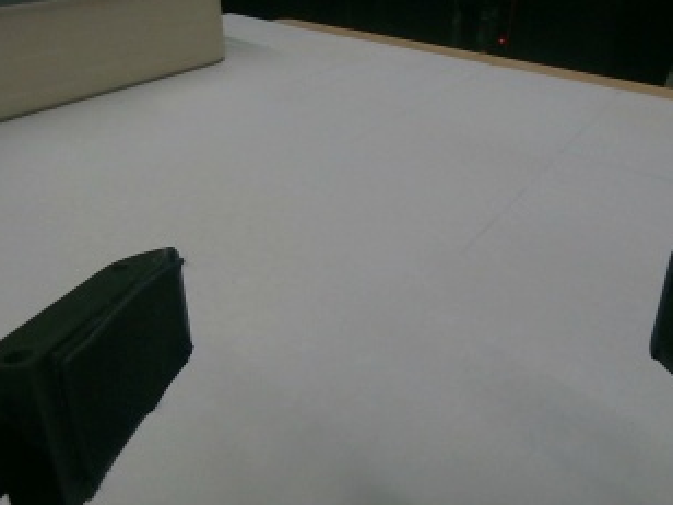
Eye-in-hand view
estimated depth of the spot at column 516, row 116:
34.4 cm
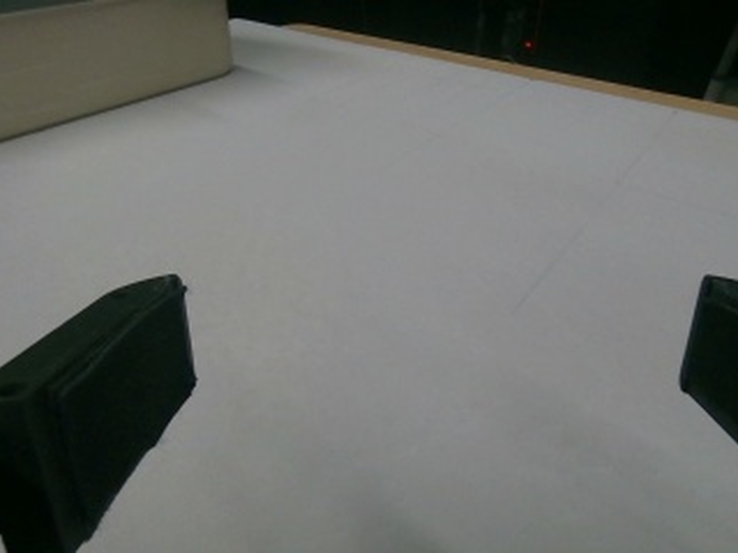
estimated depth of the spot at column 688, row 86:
139.1 cm
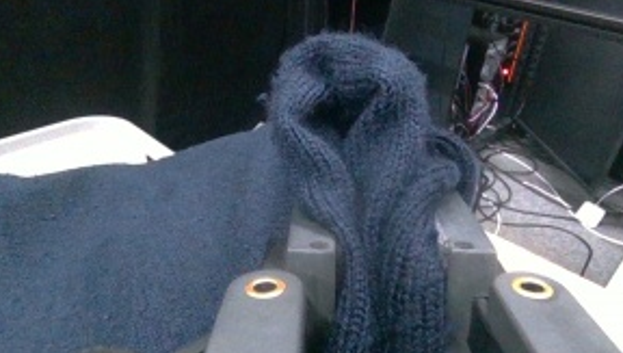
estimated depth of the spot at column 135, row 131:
39.1 cm
